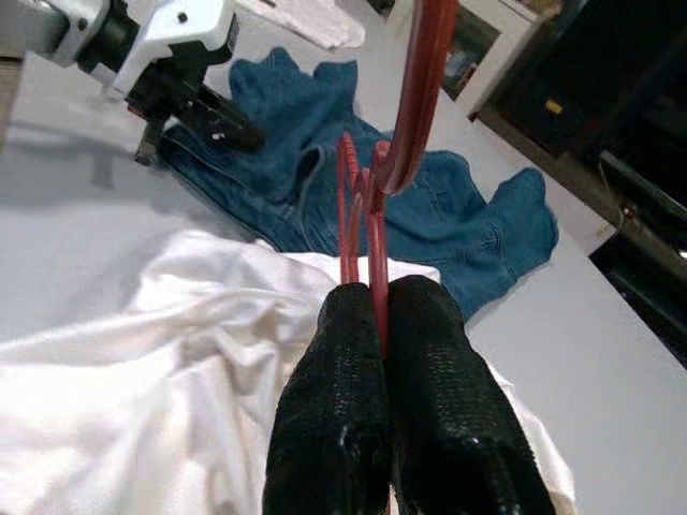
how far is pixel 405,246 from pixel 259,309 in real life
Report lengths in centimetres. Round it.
Around 22 centimetres.
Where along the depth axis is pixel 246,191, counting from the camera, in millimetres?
Around 359 millimetres.
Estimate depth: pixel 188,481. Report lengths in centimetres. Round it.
Around 18 centimetres.
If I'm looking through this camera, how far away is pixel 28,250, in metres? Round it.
Around 0.25 metres.
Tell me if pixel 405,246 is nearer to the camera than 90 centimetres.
Yes.
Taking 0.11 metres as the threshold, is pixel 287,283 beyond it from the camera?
Yes.
